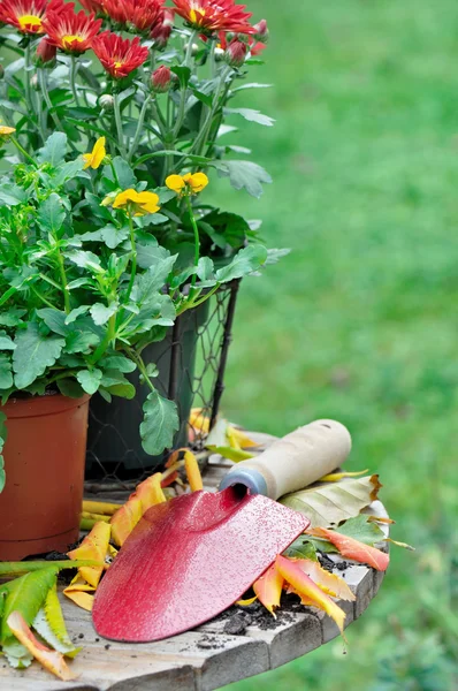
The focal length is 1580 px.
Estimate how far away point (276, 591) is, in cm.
100.1
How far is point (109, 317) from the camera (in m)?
0.99
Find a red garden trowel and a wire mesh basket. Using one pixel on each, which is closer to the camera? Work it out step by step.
Red garden trowel: at (212, 540), depth: about 103.5 cm
Wire mesh basket: at (174, 381), depth: about 116.6 cm
Comparison: 103.5 < 116.6
Closer: red garden trowel
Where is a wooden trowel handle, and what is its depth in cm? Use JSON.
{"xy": [294, 460], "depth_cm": 114.4}
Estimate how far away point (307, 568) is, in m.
1.02
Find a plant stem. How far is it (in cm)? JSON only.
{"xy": [196, 236], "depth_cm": 105.1}
